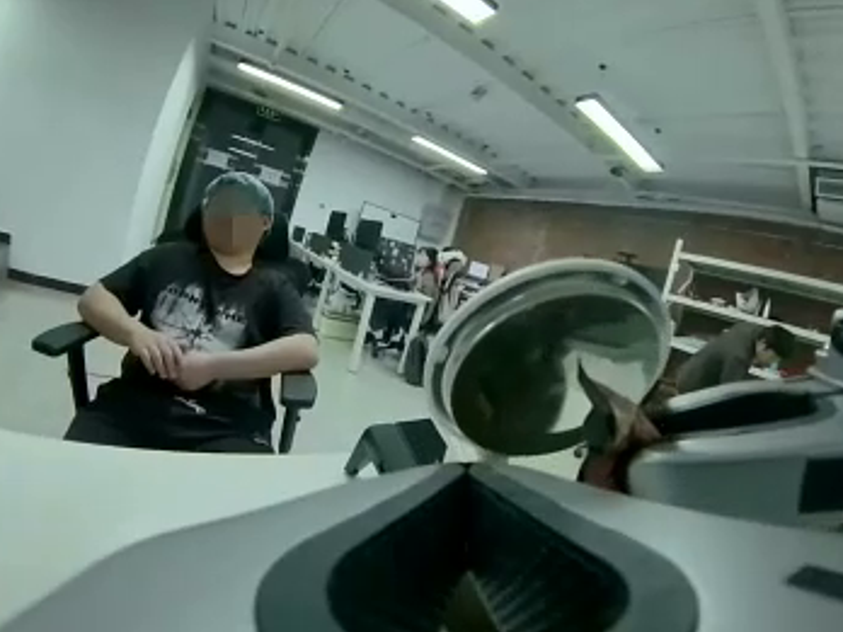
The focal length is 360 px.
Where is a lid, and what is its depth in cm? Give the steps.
Pixel: (502, 383)
Edges: (446, 424), (649, 284)
Span in the image = √((649 − 446)² + (424 − 284)²) = 247 px
True span ≈ 12.1 cm
Depth = focal length × true span / span in the image = 360 × 12.1 / 247 = 17.6 cm
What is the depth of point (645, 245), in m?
4.03
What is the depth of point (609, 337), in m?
0.17
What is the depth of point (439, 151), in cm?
458.4
